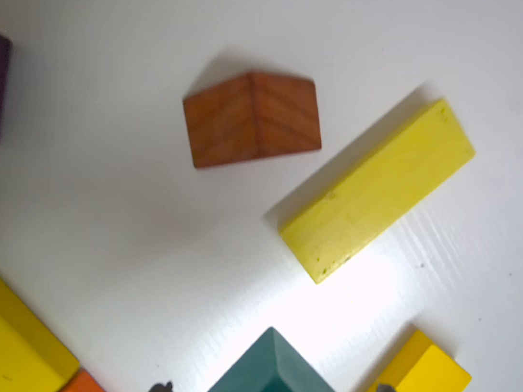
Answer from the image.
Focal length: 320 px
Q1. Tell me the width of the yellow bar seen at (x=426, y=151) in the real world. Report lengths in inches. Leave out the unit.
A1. 1.1

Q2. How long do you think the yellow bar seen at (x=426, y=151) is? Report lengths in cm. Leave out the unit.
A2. 8.7

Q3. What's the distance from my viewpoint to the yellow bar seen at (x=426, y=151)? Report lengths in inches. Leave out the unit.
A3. 5.4

